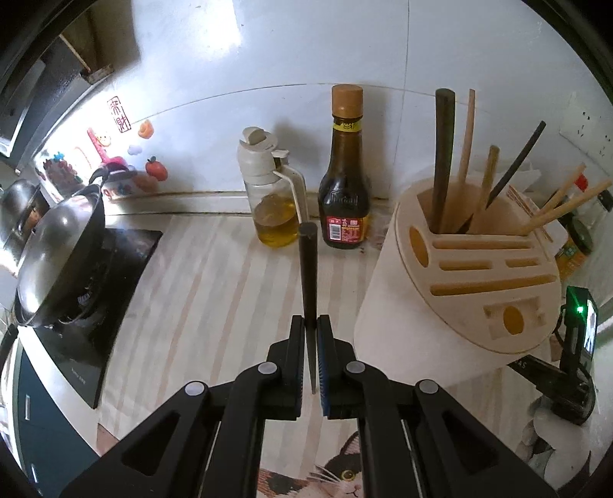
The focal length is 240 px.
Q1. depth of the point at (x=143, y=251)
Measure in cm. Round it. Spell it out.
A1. Forty centimetres.

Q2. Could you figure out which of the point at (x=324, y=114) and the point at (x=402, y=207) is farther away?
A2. The point at (x=324, y=114).

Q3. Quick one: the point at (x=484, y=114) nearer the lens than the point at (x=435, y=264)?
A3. No.

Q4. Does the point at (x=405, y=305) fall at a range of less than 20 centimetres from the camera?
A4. Yes.

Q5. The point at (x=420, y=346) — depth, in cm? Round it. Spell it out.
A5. Thirteen centimetres.

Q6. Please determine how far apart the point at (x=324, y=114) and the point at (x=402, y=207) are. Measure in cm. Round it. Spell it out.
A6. Twenty centimetres.

